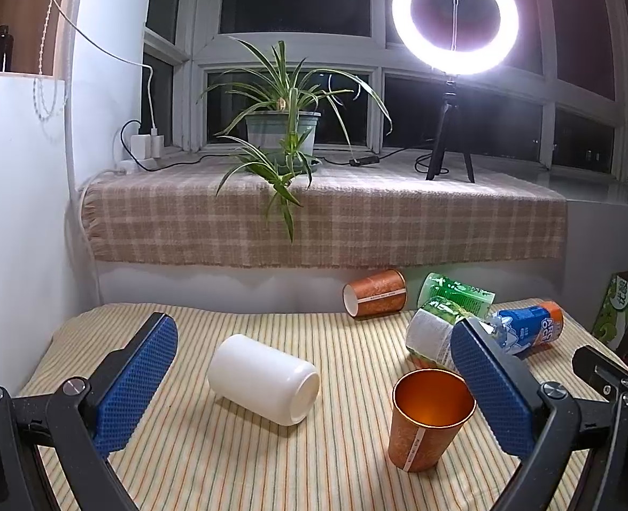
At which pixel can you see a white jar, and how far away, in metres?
[263, 387], 0.289 metres

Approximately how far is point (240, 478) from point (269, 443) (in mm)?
51

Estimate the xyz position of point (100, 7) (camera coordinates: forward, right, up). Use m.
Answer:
(0.405, -0.425, 0.474)

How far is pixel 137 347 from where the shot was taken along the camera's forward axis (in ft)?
0.267

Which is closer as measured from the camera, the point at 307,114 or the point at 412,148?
the point at 307,114

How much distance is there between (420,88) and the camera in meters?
1.166

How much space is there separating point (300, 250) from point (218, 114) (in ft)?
2.980

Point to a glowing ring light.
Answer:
[455,17]

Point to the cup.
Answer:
(431, 421)

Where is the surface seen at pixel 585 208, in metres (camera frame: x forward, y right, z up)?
(0.537, 0.598, 0.086)

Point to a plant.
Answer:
(281,138)

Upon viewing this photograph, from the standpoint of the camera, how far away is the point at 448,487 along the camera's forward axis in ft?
0.752

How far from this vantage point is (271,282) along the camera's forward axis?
55.1 centimetres

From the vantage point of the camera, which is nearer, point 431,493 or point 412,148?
point 431,493

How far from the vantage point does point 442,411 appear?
27.3 cm

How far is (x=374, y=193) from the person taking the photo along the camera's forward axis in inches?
19.66

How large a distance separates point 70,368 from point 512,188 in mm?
804

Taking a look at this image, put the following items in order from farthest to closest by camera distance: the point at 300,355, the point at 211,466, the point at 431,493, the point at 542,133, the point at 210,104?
1. the point at 542,133
2. the point at 210,104
3. the point at 300,355
4. the point at 211,466
5. the point at 431,493

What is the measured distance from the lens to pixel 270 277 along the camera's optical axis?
0.547m

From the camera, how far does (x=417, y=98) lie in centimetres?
118.1

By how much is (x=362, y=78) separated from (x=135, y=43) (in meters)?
0.850
